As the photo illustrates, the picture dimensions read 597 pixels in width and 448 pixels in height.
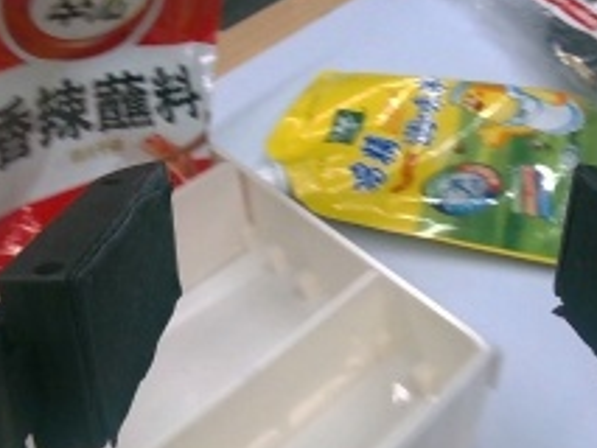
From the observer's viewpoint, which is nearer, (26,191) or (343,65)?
(26,191)

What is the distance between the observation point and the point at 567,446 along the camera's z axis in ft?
0.758

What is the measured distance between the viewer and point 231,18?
6.537 feet

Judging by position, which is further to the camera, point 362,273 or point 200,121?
point 200,121

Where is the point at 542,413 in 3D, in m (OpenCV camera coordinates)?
(0.100, 0.078, 0.243)

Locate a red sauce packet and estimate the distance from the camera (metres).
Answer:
(65, 51), 0.258 metres

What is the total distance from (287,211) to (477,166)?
0.118 m

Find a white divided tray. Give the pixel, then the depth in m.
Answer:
[298,401], 0.246 m

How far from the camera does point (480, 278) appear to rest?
29.7 cm

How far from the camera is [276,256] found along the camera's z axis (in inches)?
12.21

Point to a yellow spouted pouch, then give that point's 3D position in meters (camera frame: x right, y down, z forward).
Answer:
(447,161), at (0.085, -0.036, 0.343)

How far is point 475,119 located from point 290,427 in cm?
21.2

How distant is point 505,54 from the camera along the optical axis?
1.438ft

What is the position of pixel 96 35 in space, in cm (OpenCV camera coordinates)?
(-8.5, -8.0, 26.4)

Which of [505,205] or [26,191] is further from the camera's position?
[505,205]

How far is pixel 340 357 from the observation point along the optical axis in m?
0.250

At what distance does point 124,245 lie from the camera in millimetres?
89

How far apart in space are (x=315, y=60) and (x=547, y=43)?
171 millimetres

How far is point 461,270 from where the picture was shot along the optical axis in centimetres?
30.3

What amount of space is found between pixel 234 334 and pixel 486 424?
12.3cm
